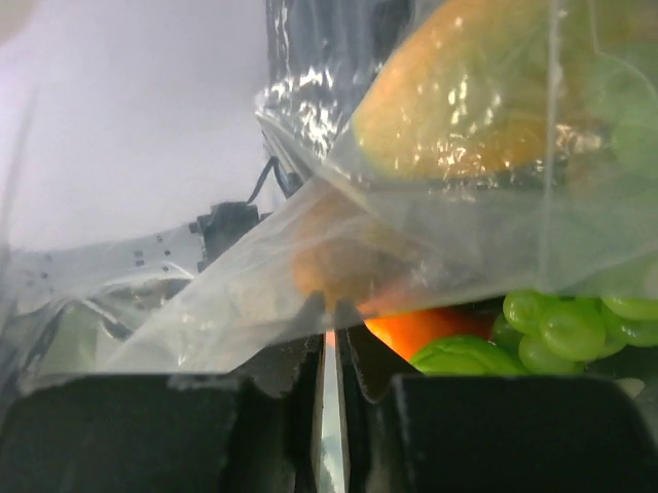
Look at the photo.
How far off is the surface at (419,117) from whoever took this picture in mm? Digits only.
141
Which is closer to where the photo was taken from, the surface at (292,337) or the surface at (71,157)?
surface at (292,337)
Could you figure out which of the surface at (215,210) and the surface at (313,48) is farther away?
surface at (215,210)
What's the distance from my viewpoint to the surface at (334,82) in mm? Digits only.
323
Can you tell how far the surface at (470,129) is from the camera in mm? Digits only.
132
